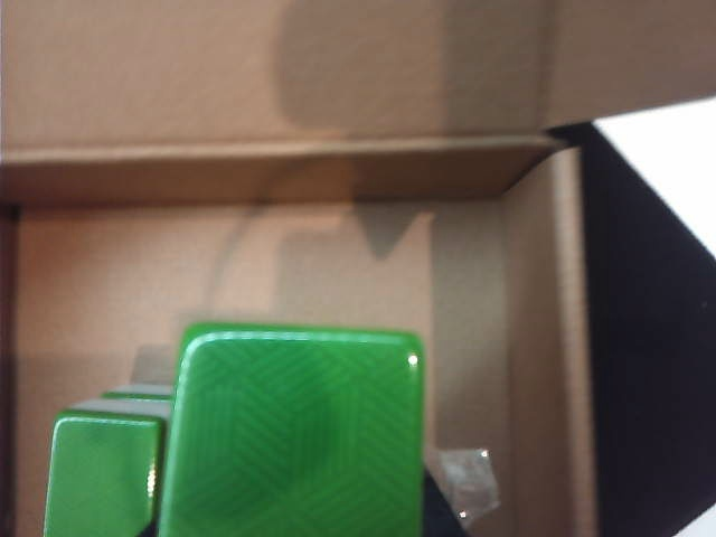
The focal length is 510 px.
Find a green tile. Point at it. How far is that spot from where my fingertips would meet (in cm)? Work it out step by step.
Where the fingertips would meet: at (317, 473), depth ≈ 9.5 cm
Green tile: at (297, 431), depth ≈ 5.8 cm
Forward = object depth − fingertip depth = 5.8 − 9.5 = -3.7 cm
Right of the fingertips ≈ 0.1 cm
Down from the fingertips ≈ -1.9 cm
Total distance = √(forward² + right² + down²) = √((-3.7)² + 0.1² + (-1.9)²) = 4.2 cm
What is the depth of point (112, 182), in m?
0.163
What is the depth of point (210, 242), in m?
0.194
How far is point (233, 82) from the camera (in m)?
0.134
